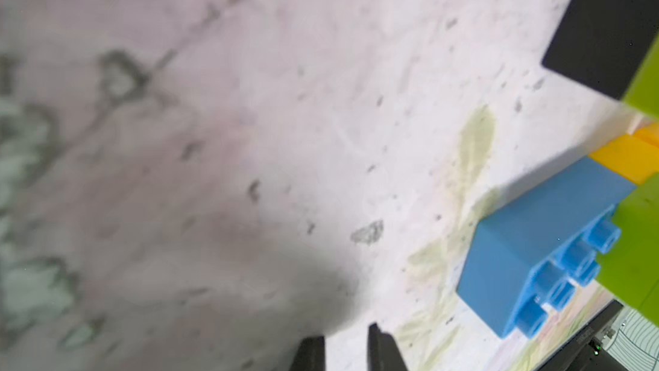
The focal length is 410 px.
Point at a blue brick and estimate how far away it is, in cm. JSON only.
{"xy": [542, 241], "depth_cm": 11.5}
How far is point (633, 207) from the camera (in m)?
0.132
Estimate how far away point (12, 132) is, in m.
0.040
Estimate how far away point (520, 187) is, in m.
0.126
